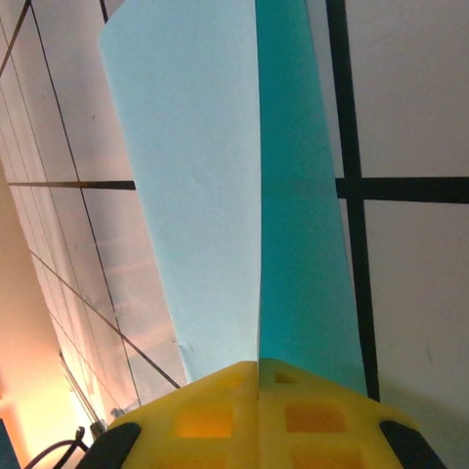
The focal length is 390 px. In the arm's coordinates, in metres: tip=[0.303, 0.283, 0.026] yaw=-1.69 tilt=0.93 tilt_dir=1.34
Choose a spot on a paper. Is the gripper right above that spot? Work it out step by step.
Paper: at (198, 176)
Where the gripper would land: (293, 360)
Gap right in the picture ~ -0.039 m
Gap up in the picture ~ 0.042 m
Picture right, in the arm's axes = (cos(yaw), sin(yaw)) = (cos(-1.69), sin(-1.69)) = (-0.119, -0.993)
Picture up, in the arm's axes = (-sin(yaw), cos(yaw)) = (0.993, -0.119)
Move = gap right * picture right + gap up * picture up = -0.039 * (-0.119, -0.993) + 0.042 * (0.993, -0.119) = (0.046, 0.034) m
Target = tip + move = (0.303, 0.283) + (0.046, 0.034) = (0.349, 0.317) m
Distance to move = sqrt(0.046**2 + 0.034**2) = 0.057 m
Lined up (within 0.02 m)? 0.057 >= 0.02, so no
